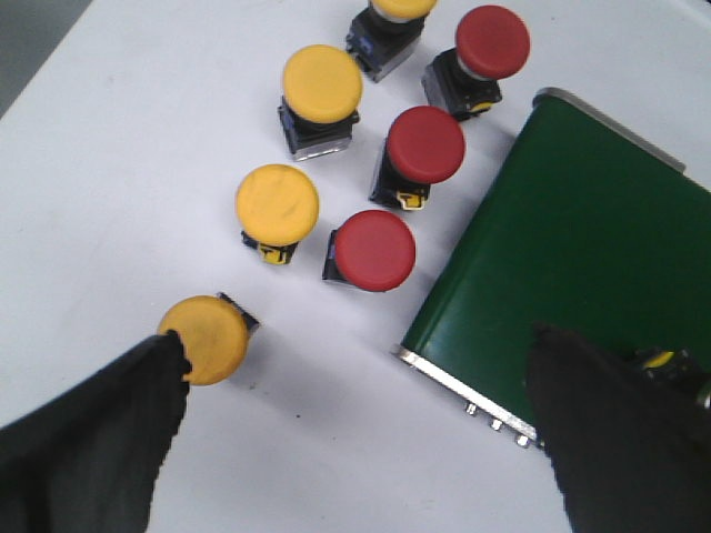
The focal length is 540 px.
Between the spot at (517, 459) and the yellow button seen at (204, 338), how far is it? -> 20.0cm
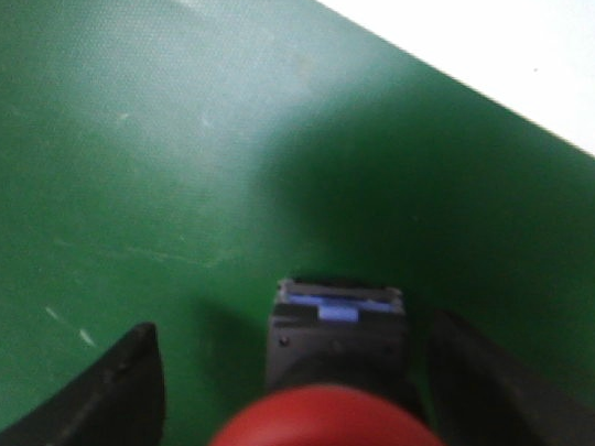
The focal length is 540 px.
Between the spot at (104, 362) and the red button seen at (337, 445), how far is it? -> 4.5cm
